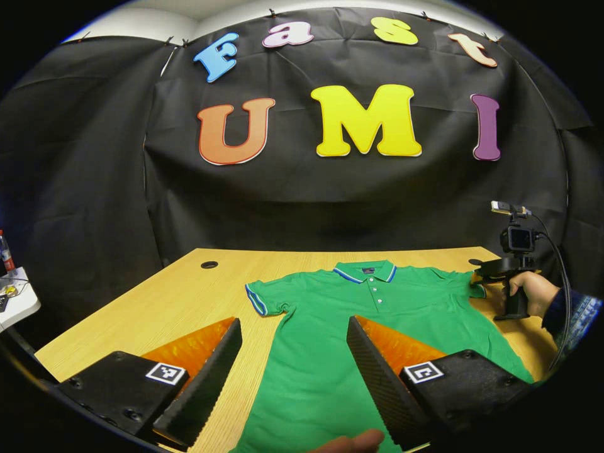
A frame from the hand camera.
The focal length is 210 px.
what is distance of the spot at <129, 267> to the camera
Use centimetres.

It's roughly 58.3 centimetres from the lens.

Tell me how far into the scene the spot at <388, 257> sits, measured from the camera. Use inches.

Around 23.0 inches.

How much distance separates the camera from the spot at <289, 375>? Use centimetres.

Roughly 19.9 centimetres from the viewpoint.

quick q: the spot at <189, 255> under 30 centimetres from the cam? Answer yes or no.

No.

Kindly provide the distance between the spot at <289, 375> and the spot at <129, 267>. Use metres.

Best guess: 0.785 metres.

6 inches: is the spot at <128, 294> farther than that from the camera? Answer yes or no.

Yes.

